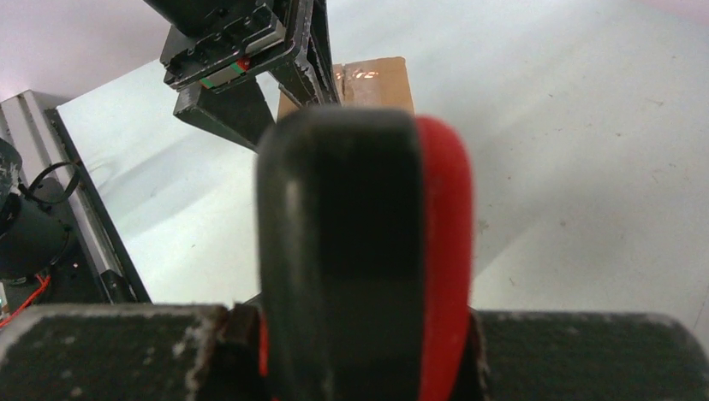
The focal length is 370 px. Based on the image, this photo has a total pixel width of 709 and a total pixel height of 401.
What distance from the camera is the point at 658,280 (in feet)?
0.955

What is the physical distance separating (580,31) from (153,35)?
620 mm

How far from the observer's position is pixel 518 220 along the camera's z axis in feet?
1.096

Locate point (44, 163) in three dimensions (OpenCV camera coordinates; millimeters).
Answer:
(-369, -44, 437)

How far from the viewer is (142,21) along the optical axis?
0.553m

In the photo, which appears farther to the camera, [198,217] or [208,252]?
[198,217]

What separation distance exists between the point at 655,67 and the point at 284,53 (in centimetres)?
47.2

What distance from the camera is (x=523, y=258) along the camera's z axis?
31.2 centimetres

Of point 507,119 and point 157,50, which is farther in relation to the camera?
point 157,50

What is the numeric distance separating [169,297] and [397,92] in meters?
0.261

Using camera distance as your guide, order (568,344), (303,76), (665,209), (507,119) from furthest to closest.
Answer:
(507,119) > (665,209) > (303,76) > (568,344)

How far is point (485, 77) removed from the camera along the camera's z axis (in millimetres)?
448

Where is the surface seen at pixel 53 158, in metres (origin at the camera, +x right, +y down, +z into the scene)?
(-0.362, -0.050, 0.441)

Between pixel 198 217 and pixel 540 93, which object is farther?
pixel 540 93

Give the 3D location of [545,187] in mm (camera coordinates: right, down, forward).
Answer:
(183, -12, 350)

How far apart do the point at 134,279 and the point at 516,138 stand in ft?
1.325

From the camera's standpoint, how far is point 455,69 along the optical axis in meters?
0.461

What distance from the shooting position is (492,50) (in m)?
0.477

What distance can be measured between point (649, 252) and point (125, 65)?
2.336 ft

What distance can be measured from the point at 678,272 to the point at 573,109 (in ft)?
0.642

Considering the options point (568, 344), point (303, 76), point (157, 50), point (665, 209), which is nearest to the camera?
point (568, 344)

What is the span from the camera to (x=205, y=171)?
405 millimetres

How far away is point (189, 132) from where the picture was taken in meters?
0.442
